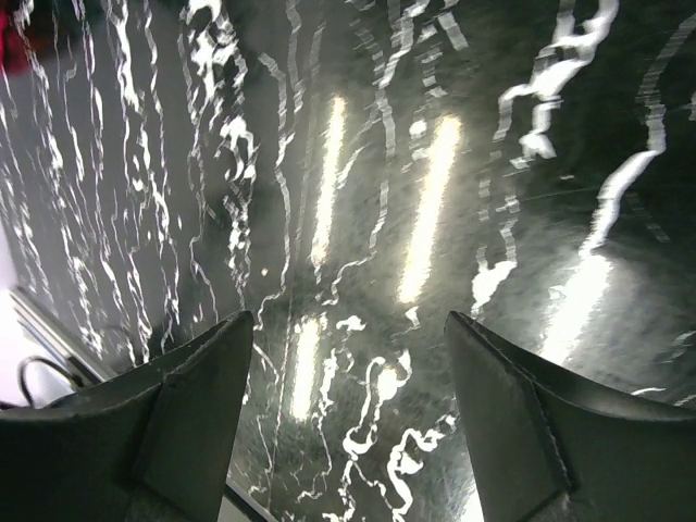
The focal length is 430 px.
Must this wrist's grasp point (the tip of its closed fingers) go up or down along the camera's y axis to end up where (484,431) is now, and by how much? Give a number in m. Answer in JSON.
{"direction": "down", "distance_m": 0.023}

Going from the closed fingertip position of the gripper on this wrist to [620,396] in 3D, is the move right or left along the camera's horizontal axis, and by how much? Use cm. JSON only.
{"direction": "right", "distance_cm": 5.0}

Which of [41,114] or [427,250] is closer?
[427,250]

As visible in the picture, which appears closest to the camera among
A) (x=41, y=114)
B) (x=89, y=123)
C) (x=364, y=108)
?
(x=364, y=108)

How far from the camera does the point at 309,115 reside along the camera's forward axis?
0.248 metres

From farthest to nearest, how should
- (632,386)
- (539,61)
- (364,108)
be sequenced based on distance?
(364,108) > (632,386) > (539,61)

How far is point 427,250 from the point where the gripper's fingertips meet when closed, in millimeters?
97

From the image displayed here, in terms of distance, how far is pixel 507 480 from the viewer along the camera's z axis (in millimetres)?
93

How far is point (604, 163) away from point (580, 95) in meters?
0.029

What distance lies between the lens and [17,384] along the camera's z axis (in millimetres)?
833

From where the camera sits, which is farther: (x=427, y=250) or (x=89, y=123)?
(x=89, y=123)

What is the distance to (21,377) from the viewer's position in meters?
0.825

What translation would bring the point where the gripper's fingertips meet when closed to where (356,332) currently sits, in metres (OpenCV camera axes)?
(0.004, 0.025, 0.135)

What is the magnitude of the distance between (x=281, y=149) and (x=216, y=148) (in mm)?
63

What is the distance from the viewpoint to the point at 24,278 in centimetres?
68.5

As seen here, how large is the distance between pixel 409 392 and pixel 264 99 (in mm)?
206

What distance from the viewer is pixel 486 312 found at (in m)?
0.223

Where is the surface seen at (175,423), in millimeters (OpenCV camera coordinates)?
(-36, 32, 86)

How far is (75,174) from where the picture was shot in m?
0.453

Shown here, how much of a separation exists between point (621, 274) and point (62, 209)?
56.8 centimetres

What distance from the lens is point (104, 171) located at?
1.353ft

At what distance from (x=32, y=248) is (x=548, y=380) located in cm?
73.4

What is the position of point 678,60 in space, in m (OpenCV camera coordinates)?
(0.114, -0.072, 0.148)

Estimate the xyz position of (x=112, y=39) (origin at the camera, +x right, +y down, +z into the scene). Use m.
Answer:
(-0.191, -0.180, 0.335)

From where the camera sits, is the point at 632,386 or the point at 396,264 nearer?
the point at 632,386

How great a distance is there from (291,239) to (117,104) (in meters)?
0.212

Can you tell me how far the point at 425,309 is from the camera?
245 millimetres
